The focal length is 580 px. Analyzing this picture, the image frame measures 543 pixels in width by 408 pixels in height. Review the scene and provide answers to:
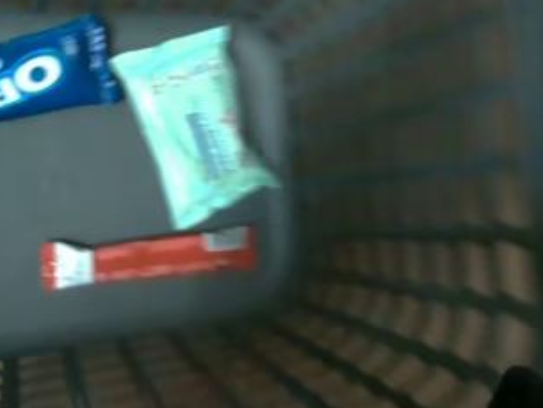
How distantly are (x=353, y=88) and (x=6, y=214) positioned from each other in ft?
0.805

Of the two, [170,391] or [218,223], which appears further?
[218,223]

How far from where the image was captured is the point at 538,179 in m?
0.269

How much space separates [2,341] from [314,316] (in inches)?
8.29

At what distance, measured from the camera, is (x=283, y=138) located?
1.469 ft

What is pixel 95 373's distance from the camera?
33.7cm

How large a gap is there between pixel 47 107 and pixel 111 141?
5.2cm

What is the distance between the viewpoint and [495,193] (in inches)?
11.33

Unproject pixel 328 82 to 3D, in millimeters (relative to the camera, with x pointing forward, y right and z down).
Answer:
(398, 38, -83)

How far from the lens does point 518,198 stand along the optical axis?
0.911 feet

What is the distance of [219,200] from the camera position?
16.27 inches

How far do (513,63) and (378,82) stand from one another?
0.092 m

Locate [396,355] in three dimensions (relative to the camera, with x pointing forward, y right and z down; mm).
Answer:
(324, 67, 82)

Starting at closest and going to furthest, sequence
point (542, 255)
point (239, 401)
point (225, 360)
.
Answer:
point (542, 255), point (239, 401), point (225, 360)

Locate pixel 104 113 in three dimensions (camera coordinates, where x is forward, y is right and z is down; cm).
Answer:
(40.4, -12.0, -6.5)

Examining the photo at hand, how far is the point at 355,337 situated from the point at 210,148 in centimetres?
16.0

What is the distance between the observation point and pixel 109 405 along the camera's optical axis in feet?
0.968

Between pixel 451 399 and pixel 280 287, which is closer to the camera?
pixel 451 399

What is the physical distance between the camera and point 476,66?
29.4cm

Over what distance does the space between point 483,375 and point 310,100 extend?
220mm

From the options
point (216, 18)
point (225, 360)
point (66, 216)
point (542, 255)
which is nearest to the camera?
point (542, 255)

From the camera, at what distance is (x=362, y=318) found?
14.38 inches

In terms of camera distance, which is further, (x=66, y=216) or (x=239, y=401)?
(x=66, y=216)
